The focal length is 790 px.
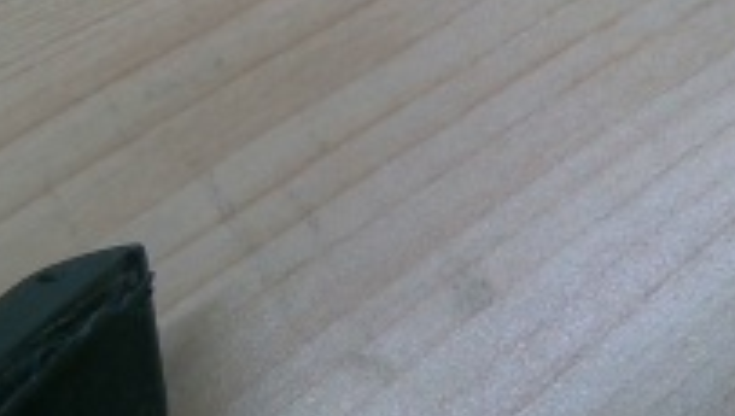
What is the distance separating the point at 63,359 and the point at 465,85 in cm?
7.2

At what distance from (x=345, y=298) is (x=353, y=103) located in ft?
0.104

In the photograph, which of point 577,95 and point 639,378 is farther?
point 577,95

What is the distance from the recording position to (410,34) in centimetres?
12.7

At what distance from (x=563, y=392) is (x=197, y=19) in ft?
0.274

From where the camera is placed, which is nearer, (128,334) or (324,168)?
(128,334)

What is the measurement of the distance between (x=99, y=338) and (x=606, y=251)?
65 mm

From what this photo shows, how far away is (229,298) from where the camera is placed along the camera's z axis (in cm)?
11.1

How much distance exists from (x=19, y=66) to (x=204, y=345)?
5.9 cm

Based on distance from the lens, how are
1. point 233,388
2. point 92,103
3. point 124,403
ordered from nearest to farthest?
point 124,403
point 233,388
point 92,103

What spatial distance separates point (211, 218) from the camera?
117 millimetres

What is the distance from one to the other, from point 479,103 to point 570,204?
22 mm

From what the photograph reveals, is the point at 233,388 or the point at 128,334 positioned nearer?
the point at 128,334

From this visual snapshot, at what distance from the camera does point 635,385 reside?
3.86 inches

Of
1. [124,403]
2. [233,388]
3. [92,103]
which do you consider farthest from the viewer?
[92,103]

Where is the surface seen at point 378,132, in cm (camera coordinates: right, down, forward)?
(0.2, -1.1, 12.0)

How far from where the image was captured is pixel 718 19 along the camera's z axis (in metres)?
0.122

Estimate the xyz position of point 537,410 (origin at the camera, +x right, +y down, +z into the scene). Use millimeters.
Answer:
(22, 26, 98)

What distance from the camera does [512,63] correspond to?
4.82 inches

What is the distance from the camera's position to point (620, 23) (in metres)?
0.123

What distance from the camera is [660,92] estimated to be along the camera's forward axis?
11.7 centimetres

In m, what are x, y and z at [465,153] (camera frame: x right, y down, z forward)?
(0.015, -0.008, 0.116)

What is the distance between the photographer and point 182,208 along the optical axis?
0.118 meters
